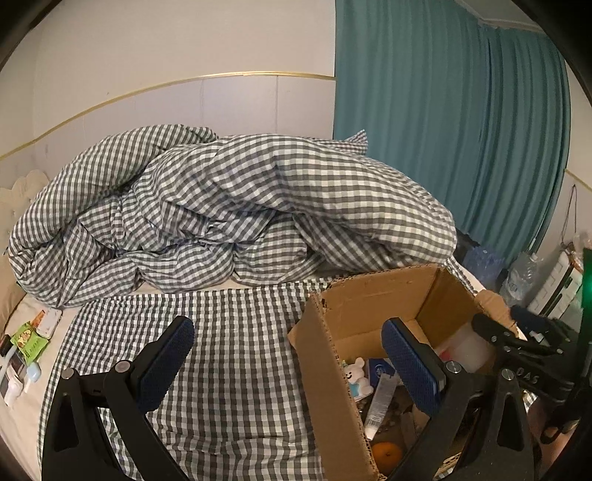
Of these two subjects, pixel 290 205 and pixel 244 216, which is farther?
pixel 244 216

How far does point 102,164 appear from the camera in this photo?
34.9 cm

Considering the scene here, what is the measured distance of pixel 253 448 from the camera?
229 millimetres

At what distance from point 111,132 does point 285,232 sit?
4.189ft

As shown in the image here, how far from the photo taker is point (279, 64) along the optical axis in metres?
0.905

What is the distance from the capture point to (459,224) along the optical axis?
1.904m

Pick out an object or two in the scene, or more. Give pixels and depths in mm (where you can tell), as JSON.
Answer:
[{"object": "teal curtain", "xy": [444, 129], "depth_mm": 1315}, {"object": "green packet", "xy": [27, 338]}, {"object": "crumpled checked duvet", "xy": [222, 214], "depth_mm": 443}, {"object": "open cardboard box", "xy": [333, 333]}]

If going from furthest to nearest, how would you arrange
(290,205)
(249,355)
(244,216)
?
(244,216), (290,205), (249,355)

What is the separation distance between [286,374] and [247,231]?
285 mm

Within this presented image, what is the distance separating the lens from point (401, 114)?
122.2 centimetres

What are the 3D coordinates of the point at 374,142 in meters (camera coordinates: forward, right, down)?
(1.324, 0.580, -0.746)

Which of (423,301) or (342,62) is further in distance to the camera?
(342,62)

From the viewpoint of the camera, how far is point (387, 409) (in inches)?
10.10

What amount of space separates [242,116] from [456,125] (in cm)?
169.8

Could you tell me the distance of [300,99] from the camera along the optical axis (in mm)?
1049

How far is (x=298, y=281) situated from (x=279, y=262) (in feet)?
0.213

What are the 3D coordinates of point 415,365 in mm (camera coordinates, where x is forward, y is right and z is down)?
(75, 53, 46)

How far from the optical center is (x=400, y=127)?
4.208 ft
